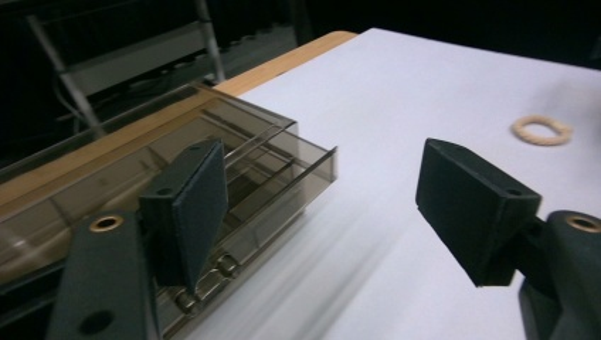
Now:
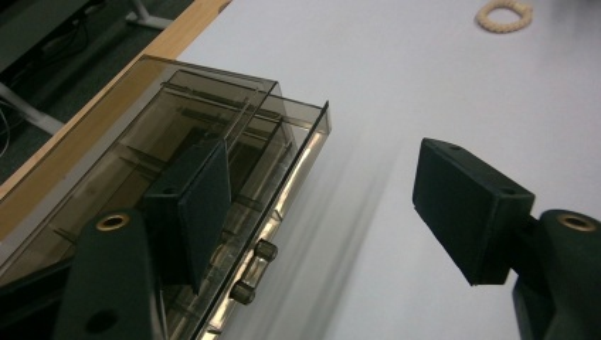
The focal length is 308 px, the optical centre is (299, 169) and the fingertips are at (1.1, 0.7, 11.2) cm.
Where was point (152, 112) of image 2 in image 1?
[182, 131]
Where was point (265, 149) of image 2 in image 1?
[264, 185]
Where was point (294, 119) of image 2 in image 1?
[305, 163]
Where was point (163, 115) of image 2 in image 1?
[191, 136]
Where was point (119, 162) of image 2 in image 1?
[138, 165]
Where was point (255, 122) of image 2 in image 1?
[267, 158]
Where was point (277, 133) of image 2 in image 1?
[283, 173]
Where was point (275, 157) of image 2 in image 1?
[271, 195]
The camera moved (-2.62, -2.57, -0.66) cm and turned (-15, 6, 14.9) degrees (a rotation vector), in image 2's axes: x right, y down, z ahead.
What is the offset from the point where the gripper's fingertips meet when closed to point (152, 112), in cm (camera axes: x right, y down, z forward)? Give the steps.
Match in image 1: (182, 131)
Lens distortion: small
With the camera's turn undone = (182, 131) rotated by (15, -6, -14.9) degrees = (118, 82)
Disparity in x = 118 - 152 = -34 px
Pixels from centre = 118 - 299 = -181 px
Depth = (focal length * move right - pixels from centre * move ahead) / disparity = (308 * (-2.62) - (-181) * (-0.66)) / (-34) = (-806.96 - 119.46) / (-34) = -926.42 / (-34) = 27.2 cm
Right of the camera = (x - centre x) * depth / focal length = (152 - 299) * 27.2 / 308 = -13.0 cm
Down from the camera = (y - centre y) * depth / focal length = (112 - 169) * 27.2 / 308 = -5.0 cm
Offset = (right, down, depth) - fingertips = (-13.0, -5.0, 27.2) - (1.1, 0.7, 11.2) = (-14.1, -5.7, 16.0) cm
Between the fingers? no
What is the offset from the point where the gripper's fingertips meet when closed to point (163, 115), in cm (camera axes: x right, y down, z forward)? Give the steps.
Match in image 1: (191, 136)
Lens distortion: small
With the camera's turn undone = (191, 136) rotated by (15, -6, -14.9) degrees = (130, 85)
Disparity in x = 130 - 163 = -33 px
Pixels from centre = 130 - 299 = -169 px
Depth = (focal length * move right - pixels from centre * move ahead) / disparity = (308 * (-2.62) - (-169) * (-0.66)) / (-33) = (-806.96 - 111.54) / (-33) = -918.5 / (-33) = 27.8 cm
Right of the camera = (x - centre x) * depth / focal length = (163 - 299) * 27.8 / 308 = -12.3 cm
Down from the camera = (y - centre y) * depth / focal length = (115 - 169) * 27.8 / 308 = -4.9 cm
Offset = (right, down, depth) - fingertips = (-12.3, -4.9, 27.8) - (1.1, 0.7, 11.2) = (-13.4, -5.6, 16.6) cm
Between the fingers? no
